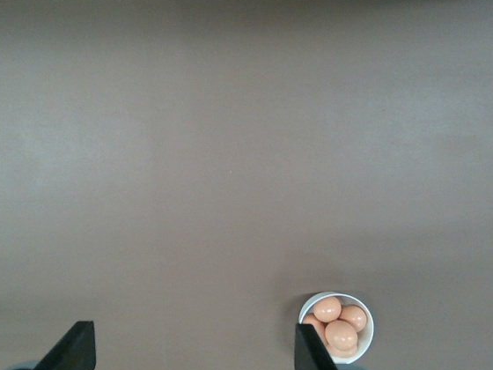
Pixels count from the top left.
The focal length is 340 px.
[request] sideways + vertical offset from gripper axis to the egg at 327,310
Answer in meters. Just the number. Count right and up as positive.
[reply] +0.178, -0.142
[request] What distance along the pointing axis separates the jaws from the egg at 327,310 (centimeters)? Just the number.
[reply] 34.5
